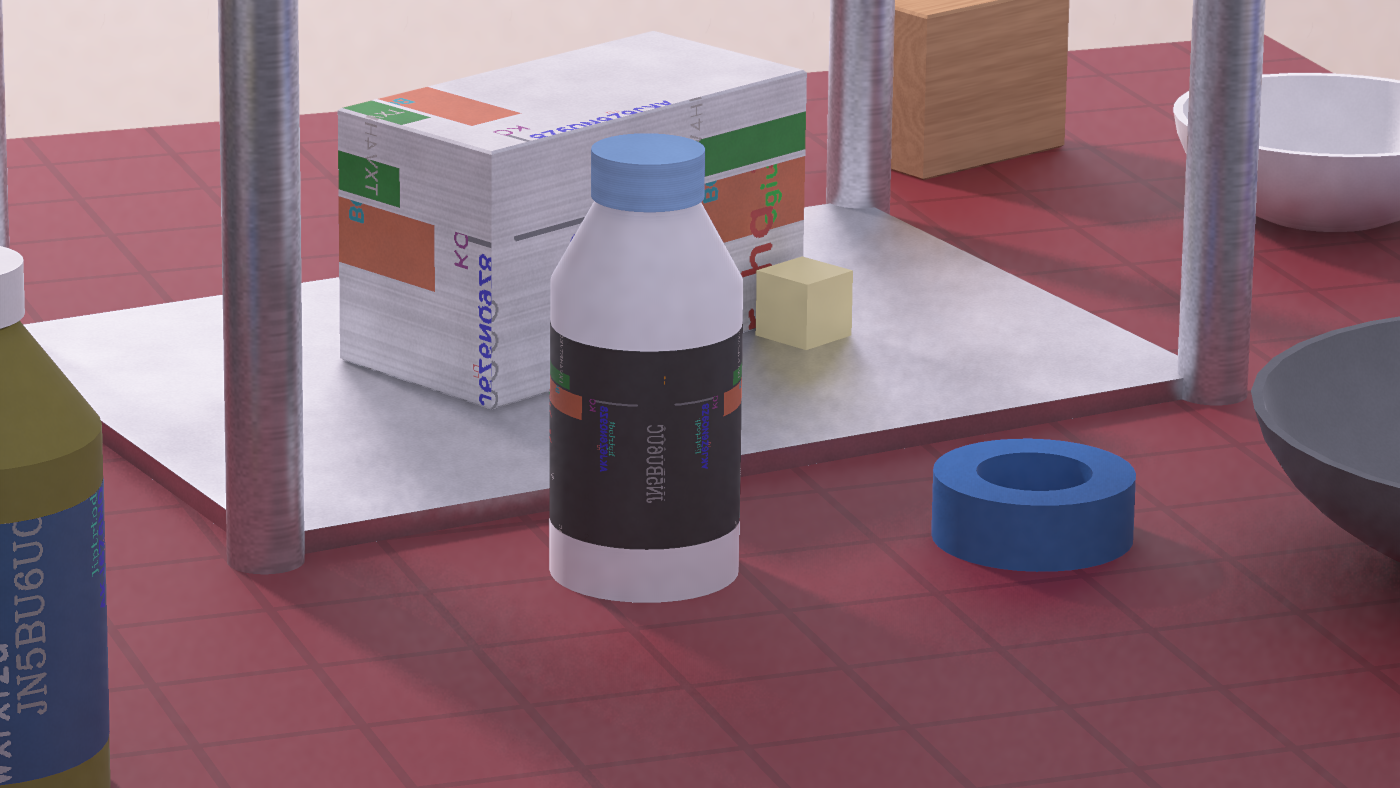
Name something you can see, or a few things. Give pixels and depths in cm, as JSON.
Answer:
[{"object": "bottle", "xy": [645, 383], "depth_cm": 142.6}, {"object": "bowl", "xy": [1325, 129], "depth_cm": 183.3}]

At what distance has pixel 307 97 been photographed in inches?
161.05

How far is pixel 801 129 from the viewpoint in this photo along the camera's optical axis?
5.391ft

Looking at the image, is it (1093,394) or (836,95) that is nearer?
(1093,394)

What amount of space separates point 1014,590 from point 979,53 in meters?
0.41

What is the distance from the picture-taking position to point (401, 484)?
1.51m

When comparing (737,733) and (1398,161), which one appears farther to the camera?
(1398,161)

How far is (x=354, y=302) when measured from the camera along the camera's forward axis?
1.61 meters

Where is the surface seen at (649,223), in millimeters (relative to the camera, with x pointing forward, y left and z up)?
(1423, 13, 45)

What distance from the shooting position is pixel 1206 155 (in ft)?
5.20

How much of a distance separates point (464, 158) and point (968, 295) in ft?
0.66

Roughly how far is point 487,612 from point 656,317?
9.1 cm

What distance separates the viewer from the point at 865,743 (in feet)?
4.44

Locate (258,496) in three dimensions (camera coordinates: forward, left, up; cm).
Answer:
(145.5, 11.8, -2.7)

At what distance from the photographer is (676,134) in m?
1.60

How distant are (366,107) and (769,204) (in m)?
0.13

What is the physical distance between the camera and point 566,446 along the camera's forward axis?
4.732 feet

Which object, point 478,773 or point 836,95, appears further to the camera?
point 836,95
